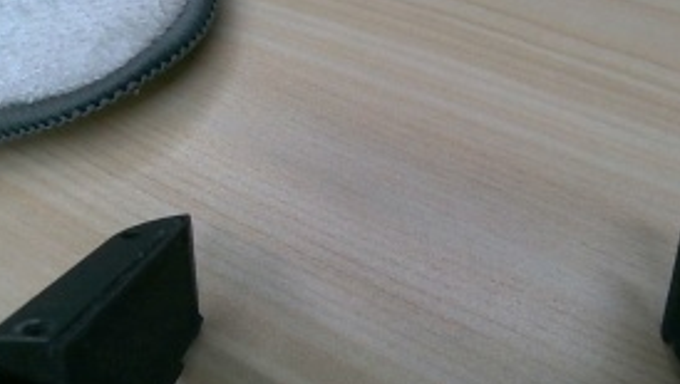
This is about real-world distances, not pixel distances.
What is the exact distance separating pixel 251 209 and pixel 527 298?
58 millimetres

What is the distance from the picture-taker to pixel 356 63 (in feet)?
0.430

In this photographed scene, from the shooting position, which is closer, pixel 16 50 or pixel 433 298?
pixel 433 298

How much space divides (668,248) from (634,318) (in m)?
0.017

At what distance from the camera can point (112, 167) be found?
120 mm

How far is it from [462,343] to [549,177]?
41 millimetres

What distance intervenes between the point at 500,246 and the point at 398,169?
2.7cm

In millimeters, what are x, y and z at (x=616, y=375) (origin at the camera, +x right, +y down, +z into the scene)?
(50, 33, 93)

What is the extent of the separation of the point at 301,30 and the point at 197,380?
8.6cm

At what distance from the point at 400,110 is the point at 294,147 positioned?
1.02 inches

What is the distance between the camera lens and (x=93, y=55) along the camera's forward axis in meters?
0.121

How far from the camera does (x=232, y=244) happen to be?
4.32 inches

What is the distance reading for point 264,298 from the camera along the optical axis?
0.342 feet

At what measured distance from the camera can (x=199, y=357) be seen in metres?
0.099

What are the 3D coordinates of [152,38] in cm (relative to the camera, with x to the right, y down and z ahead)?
(-4.2, -3.4, 12.4)

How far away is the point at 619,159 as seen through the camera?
0.374ft

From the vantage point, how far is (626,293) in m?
0.100

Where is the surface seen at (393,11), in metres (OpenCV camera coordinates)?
(0.014, -0.047, 0.139)

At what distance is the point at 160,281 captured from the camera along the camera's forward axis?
0.076 m

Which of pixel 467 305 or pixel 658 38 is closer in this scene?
pixel 467 305

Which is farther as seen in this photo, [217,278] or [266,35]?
[266,35]
